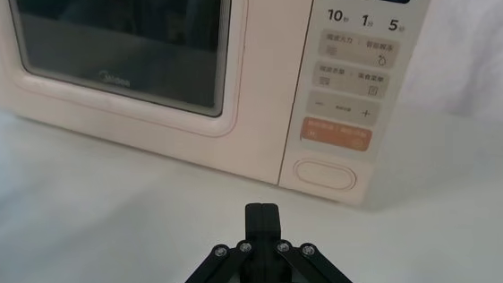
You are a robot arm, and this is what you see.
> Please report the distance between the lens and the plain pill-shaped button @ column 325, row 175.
Measured from the camera, the plain pill-shaped button @ column 325, row 175 is 12.9 in away.
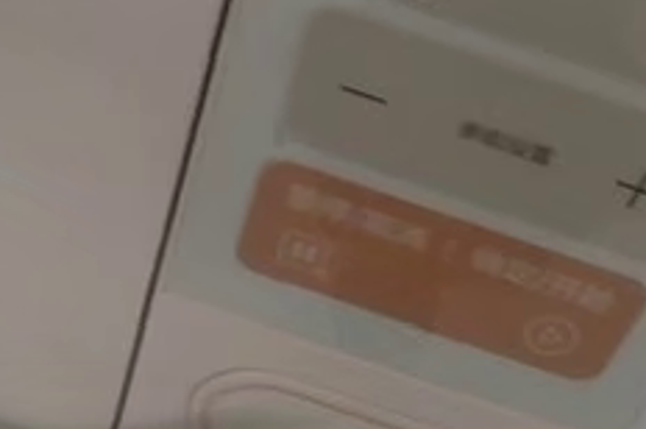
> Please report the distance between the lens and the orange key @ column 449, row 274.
Measured from the camera, the orange key @ column 449, row 274 is 6.4 in away.
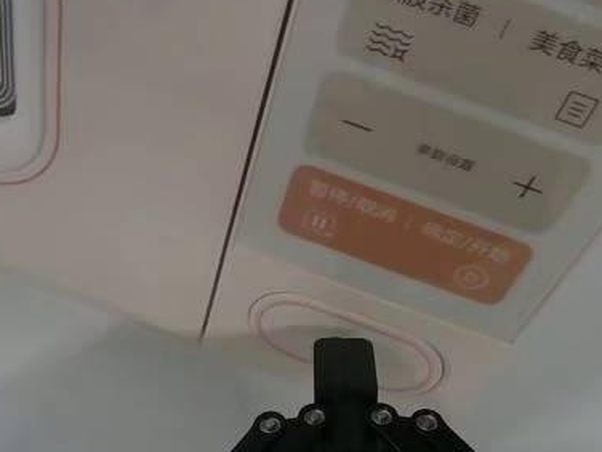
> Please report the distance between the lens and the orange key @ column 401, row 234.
Measured from the camera, the orange key @ column 401, row 234 is 5.9 in away.
